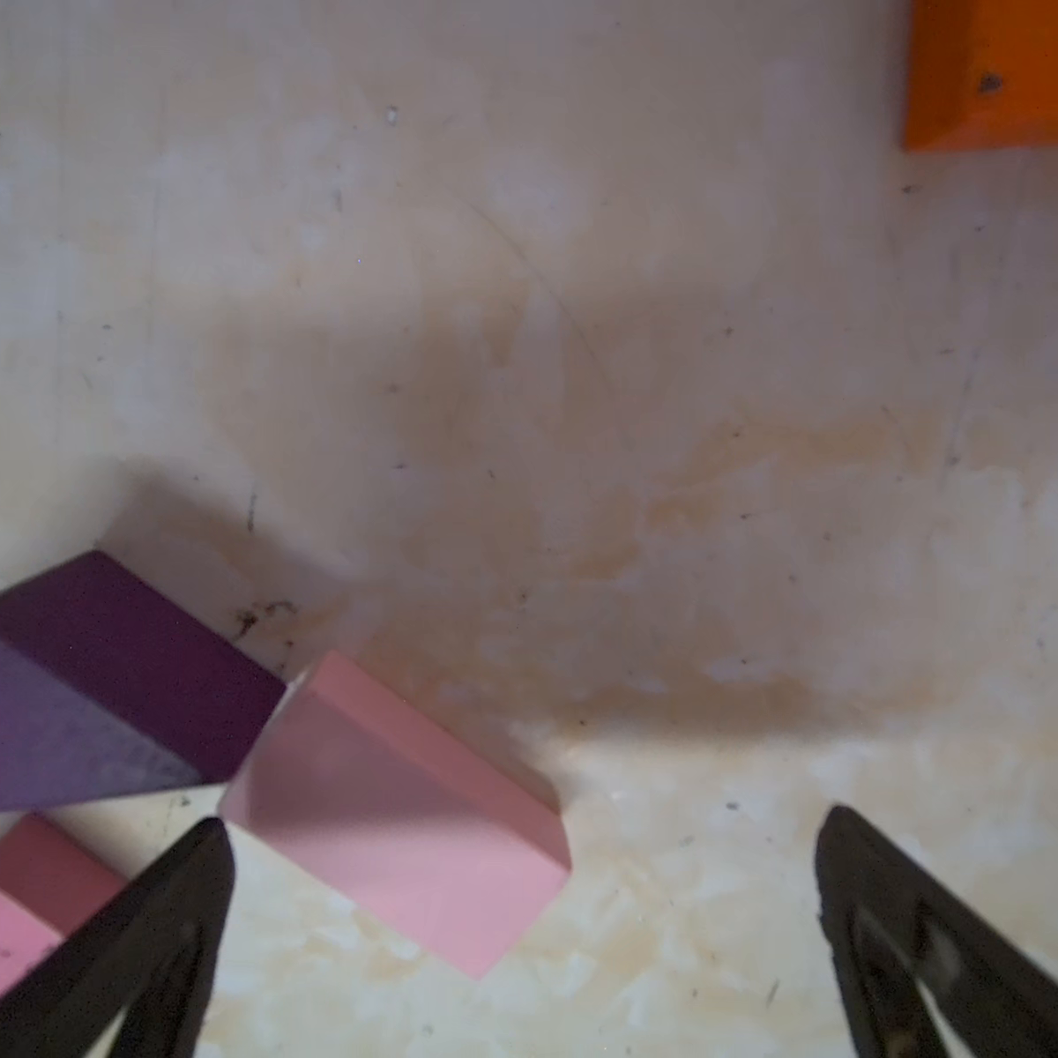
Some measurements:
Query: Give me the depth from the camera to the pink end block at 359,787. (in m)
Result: That's 0.103 m.
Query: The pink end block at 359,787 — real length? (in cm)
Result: 6.1 cm.
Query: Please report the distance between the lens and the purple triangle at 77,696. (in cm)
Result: It's 8.5 cm away.
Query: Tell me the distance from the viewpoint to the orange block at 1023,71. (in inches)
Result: Depth: 3.7 in.
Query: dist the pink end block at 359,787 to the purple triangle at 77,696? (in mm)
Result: approx 45 mm
